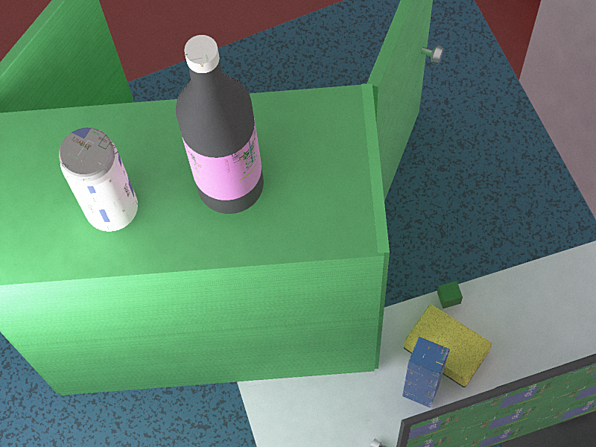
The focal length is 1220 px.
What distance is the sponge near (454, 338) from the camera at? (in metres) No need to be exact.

1.8 m

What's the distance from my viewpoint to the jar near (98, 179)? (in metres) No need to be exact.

1.2 m

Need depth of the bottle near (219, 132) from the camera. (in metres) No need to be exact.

1.2 m

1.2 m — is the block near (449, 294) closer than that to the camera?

No

